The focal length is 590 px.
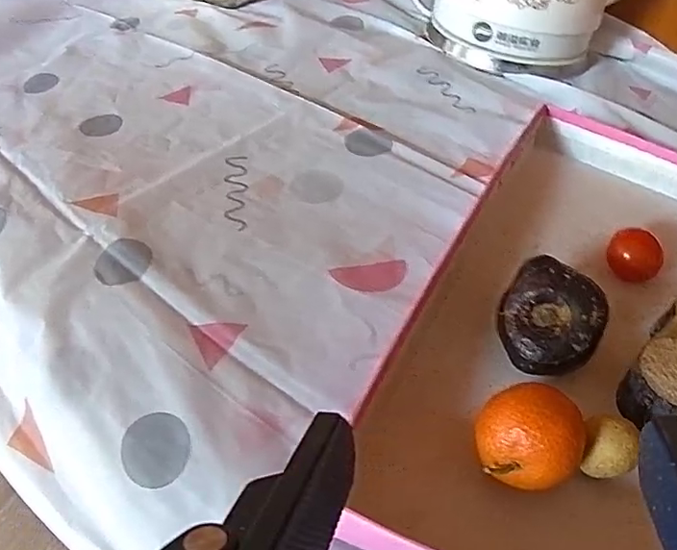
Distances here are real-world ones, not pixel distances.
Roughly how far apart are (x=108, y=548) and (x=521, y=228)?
25.3cm

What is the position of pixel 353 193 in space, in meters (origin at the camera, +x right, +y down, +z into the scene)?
(0.008, -0.045, 0.327)

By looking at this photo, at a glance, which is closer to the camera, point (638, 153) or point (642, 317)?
point (642, 317)

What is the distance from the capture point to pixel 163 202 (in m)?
0.312

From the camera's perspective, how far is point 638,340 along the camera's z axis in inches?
9.87

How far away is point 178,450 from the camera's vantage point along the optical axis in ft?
0.696

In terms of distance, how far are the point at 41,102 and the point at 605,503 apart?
1.419ft

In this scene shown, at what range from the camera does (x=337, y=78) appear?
42.3 centimetres

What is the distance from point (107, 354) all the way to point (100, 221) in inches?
3.43

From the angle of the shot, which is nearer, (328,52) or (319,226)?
(319,226)

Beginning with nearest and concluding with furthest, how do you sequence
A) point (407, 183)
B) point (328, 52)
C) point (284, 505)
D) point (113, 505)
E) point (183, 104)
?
point (284, 505) < point (113, 505) < point (407, 183) < point (183, 104) < point (328, 52)

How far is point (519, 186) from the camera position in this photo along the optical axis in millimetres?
332

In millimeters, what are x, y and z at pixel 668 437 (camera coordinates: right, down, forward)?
(59, 31, 92)

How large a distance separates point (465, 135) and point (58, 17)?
42.8 cm

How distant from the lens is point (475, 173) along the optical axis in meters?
0.346

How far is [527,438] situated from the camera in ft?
0.589

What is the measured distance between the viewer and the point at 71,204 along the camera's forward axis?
1.005 feet

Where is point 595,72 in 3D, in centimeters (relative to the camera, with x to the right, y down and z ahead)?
(22.4, -18.5, 47.2)

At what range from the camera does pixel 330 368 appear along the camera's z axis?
0.240 meters

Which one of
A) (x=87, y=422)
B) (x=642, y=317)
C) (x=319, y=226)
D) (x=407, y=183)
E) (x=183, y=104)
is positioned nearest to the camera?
(x=87, y=422)

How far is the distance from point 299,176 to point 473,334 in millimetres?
143

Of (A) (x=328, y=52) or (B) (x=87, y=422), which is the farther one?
(A) (x=328, y=52)

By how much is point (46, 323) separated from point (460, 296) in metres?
0.194
